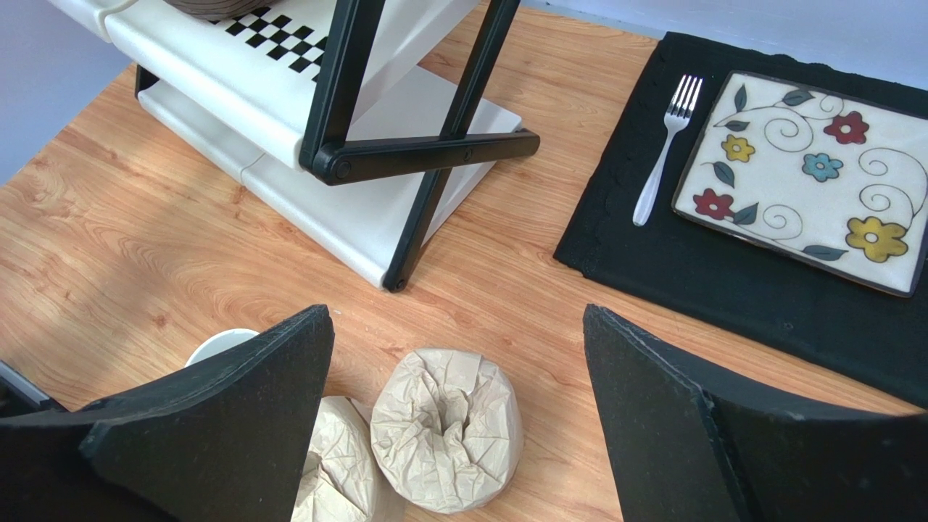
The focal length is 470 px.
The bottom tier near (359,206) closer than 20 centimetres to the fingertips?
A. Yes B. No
B
